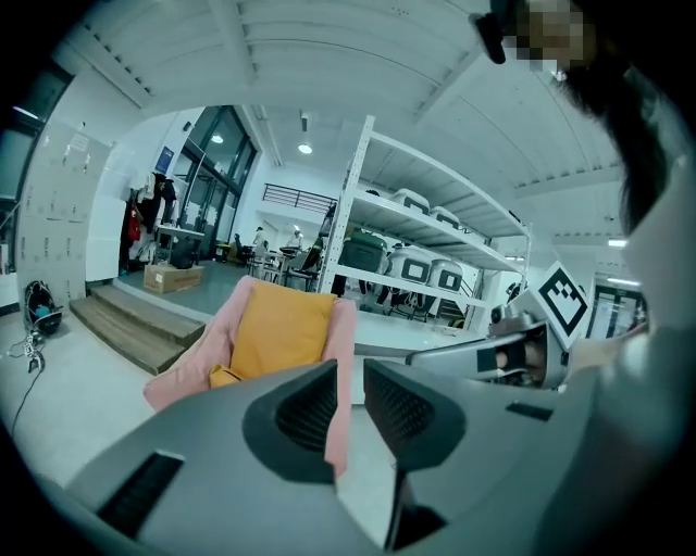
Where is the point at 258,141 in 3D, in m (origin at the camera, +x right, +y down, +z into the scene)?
(-3.051, -4.637, 4.150)

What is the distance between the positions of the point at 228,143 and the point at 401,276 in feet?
19.390

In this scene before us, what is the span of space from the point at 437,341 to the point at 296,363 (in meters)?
1.107

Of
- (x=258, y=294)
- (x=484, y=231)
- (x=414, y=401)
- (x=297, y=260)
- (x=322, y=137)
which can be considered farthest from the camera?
(x=322, y=137)

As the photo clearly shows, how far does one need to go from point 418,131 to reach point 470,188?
3.381ft

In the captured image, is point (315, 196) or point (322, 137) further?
point (315, 196)

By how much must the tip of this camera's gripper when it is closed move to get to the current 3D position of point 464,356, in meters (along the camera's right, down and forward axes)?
(0.090, 0.012, 0.004)

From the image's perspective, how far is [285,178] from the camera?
5691mm

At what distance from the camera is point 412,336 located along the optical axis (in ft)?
3.918

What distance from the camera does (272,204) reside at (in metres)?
5.725

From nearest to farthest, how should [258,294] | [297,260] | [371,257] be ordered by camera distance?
[258,294] → [371,257] → [297,260]

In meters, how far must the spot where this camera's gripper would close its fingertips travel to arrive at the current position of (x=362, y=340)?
0.899

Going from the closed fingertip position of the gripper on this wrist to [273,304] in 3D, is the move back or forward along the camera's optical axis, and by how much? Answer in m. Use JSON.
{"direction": "forward", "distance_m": 0.530}

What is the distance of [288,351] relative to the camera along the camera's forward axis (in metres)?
0.564

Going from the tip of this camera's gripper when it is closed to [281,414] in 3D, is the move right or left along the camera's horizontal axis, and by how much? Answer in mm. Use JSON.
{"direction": "left", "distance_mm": 37}

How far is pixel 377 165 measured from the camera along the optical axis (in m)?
1.089

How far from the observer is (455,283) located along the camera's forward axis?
3.950ft

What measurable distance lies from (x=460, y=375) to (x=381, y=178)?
1.500 metres

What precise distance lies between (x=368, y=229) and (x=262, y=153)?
639.0 centimetres

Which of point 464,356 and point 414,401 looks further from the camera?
point 464,356

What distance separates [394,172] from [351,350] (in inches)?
49.87

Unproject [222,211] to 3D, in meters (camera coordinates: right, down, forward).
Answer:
(-3.955, -2.124, 4.181)

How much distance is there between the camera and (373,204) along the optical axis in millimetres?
844

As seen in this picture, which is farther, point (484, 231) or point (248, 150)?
point (248, 150)

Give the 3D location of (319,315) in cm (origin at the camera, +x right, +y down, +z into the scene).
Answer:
(-12.2, 15.0, 65.7)

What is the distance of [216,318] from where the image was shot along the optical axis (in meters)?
0.591

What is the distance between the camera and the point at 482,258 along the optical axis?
1268mm
